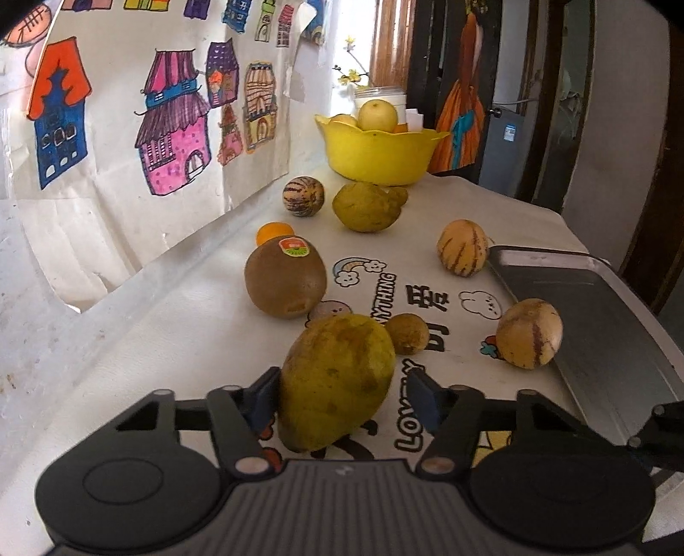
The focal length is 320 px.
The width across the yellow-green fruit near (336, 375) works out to 1.8 inches.
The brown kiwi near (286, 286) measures 2.1 inches across.
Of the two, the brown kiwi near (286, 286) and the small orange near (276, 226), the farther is the small orange.
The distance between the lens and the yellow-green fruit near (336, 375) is 4.8 inches.
